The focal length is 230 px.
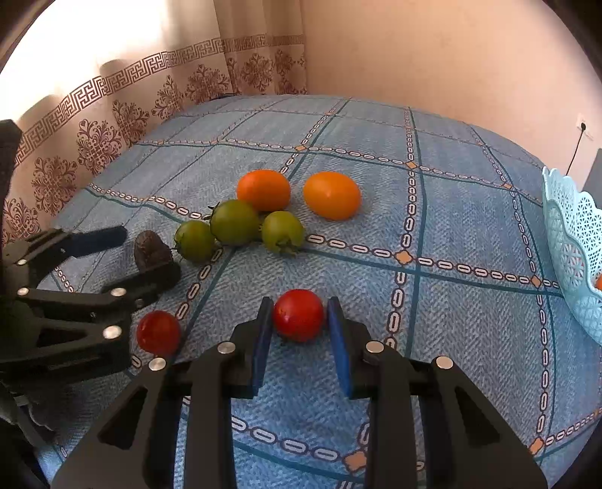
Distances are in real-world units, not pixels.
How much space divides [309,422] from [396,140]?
301 millimetres

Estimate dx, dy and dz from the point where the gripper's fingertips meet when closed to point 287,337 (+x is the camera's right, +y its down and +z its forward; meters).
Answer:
(-0.007, 0.010, -0.017)

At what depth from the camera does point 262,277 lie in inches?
5.79

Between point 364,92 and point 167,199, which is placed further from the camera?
point 364,92

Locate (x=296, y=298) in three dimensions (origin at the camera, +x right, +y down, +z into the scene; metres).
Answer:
(-0.001, 0.025, 0.111)

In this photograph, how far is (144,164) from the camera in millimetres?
273

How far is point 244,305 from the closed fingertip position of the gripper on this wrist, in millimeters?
34

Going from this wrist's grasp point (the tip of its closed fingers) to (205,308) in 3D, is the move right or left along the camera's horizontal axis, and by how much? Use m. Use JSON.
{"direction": "left", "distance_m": 0.060}

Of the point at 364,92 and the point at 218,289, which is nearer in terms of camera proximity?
the point at 218,289

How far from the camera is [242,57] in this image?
1.817 feet

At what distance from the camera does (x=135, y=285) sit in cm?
10.1

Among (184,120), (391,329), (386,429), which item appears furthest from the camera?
(184,120)

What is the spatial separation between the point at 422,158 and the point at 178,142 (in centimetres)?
34.8

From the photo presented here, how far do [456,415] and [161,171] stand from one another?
334 mm

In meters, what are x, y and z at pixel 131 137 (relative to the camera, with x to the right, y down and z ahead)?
(-0.403, -0.266, 0.405)

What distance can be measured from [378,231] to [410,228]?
0.026 m

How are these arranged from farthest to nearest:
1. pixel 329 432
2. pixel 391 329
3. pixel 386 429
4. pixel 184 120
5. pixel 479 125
pixel 479 125 > pixel 184 120 > pixel 391 329 > pixel 329 432 > pixel 386 429

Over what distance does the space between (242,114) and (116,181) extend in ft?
0.772

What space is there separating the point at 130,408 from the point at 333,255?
14.0cm

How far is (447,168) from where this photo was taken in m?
0.210

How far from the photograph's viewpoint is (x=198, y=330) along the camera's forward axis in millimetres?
125

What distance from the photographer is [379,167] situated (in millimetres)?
217

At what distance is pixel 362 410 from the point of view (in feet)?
0.297

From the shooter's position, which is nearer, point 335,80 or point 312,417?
point 312,417

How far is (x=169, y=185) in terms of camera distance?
0.222 meters

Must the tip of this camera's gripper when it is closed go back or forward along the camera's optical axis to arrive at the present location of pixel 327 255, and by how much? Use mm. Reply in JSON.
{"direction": "forward", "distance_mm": 25}

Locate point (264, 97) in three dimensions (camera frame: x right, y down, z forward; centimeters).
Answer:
(-7.7, -33.7, 43.9)
